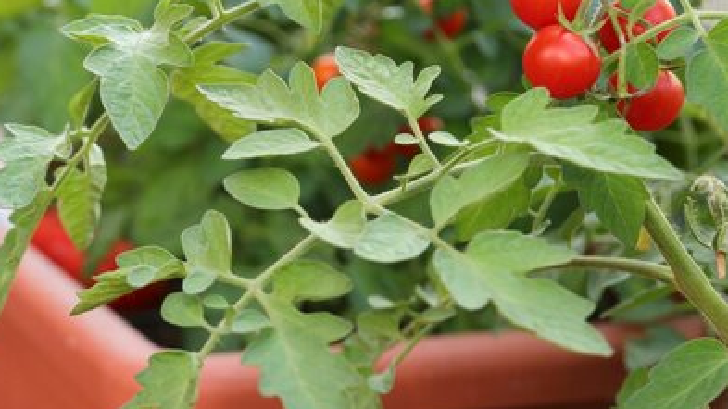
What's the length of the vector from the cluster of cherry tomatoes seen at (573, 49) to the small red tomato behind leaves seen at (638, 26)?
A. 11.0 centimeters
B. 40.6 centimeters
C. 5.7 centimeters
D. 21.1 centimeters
C.
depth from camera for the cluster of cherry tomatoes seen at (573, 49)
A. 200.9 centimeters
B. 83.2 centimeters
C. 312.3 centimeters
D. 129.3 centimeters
B.
